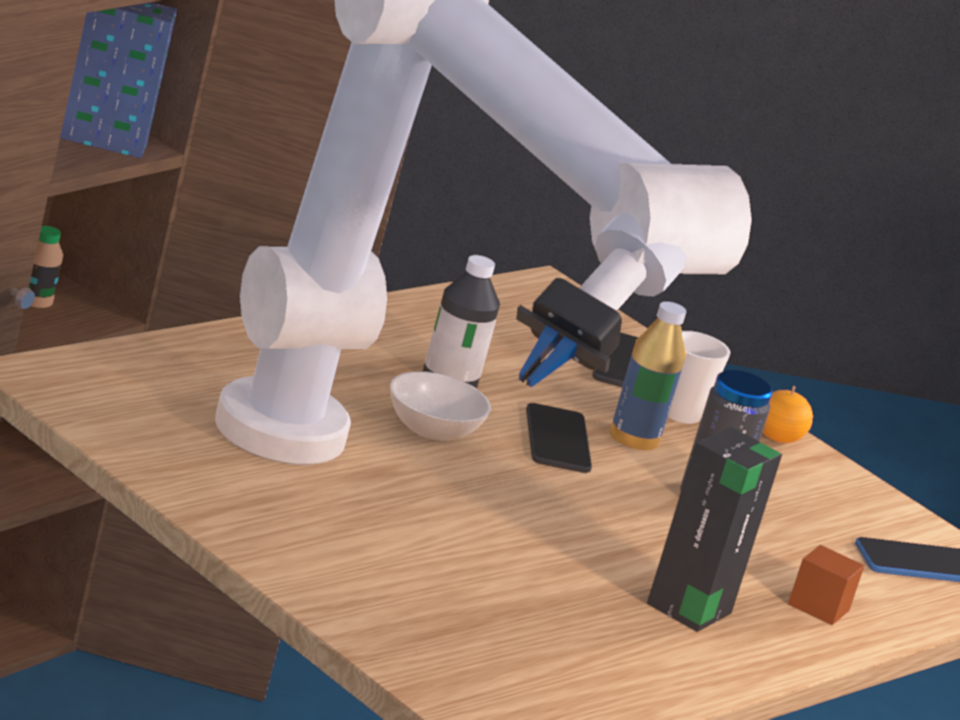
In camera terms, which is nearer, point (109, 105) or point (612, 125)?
point (612, 125)

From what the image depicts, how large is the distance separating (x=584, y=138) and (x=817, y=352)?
121.59 inches

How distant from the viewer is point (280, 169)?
4.55 m

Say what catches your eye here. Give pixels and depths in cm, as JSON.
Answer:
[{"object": "box", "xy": [714, 528], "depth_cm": 346.7}, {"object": "block", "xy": [826, 584], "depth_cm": 358.5}]

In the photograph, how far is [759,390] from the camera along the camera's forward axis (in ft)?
12.22

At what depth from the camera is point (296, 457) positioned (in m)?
3.62

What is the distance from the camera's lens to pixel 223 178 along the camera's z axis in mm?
4566

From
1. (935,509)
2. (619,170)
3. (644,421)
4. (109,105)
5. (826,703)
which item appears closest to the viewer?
(619,170)

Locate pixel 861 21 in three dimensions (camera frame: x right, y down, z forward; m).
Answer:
(0.682, -0.605, 6.094)

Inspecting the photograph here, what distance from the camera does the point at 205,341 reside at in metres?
3.84

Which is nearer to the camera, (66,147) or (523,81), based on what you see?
(523,81)

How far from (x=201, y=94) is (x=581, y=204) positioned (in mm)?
1762

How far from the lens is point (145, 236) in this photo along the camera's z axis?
462.5 cm

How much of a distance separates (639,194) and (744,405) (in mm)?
472

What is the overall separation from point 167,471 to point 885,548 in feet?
2.67

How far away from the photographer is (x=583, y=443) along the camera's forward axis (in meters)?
3.83

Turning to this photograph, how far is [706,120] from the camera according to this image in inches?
241.98

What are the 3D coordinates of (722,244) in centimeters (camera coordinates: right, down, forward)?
(23.8, -11.3, 334.2)
